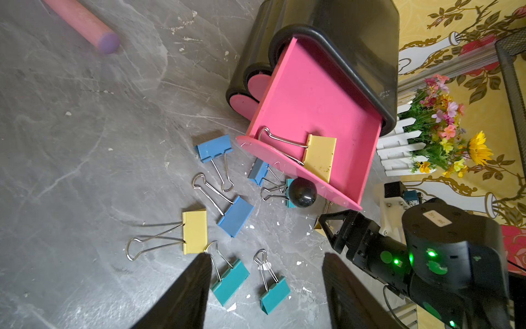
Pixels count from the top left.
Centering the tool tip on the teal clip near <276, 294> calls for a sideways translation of 0.8in to the right.
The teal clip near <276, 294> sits 11.6in from the camera.
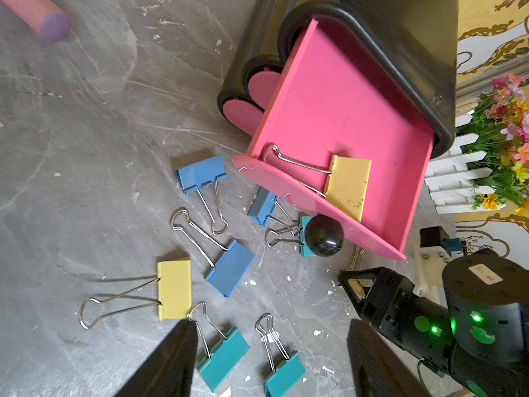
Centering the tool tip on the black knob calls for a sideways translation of 1.6in to the right.
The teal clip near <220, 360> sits 9.9in from the camera.
